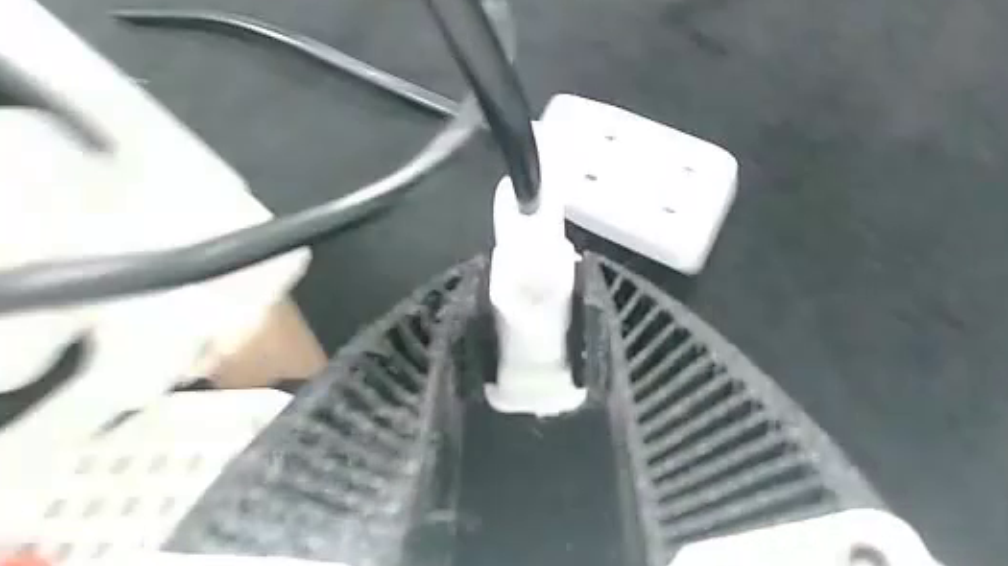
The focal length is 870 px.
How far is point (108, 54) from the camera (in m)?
0.264
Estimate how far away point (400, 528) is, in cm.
8.2
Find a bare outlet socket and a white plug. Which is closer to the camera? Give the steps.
Bare outlet socket: at (638, 181), depth ≈ 22.1 cm
White plug: at (530, 340), depth ≈ 12.9 cm
Depths: 12.9 < 22.1
Closer to the camera: white plug
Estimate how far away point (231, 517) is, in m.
0.082
